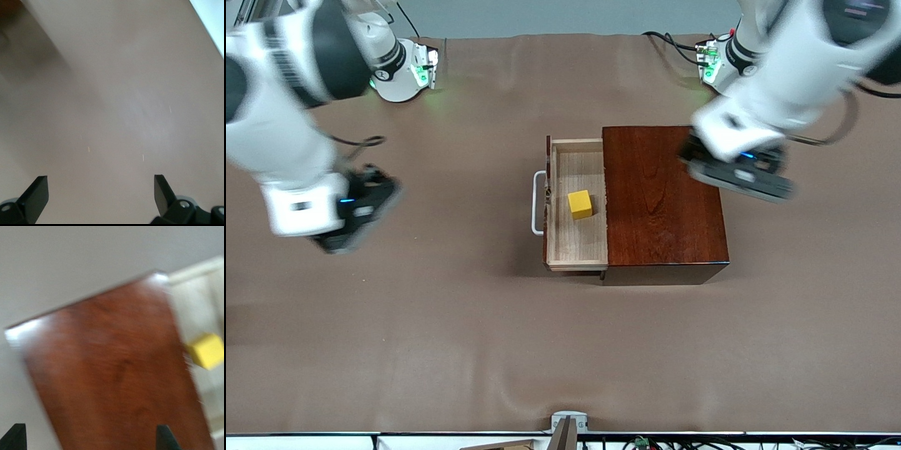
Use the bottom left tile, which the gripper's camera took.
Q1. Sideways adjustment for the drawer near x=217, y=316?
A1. right: 9.7 in

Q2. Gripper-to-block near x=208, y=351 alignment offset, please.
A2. right: 8.4 in / up: 1.6 in

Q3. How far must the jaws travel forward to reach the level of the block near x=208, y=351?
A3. 10.7 in

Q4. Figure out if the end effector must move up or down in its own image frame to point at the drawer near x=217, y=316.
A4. up

